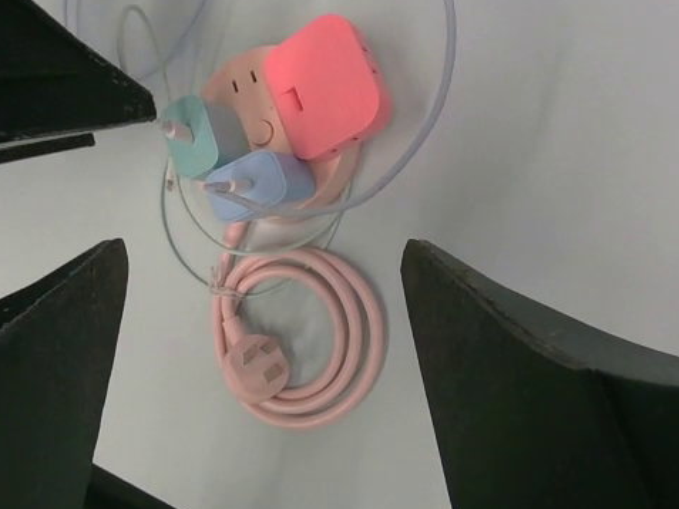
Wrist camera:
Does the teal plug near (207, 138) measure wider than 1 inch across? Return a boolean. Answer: true
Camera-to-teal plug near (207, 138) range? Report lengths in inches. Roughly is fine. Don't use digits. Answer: twelve inches
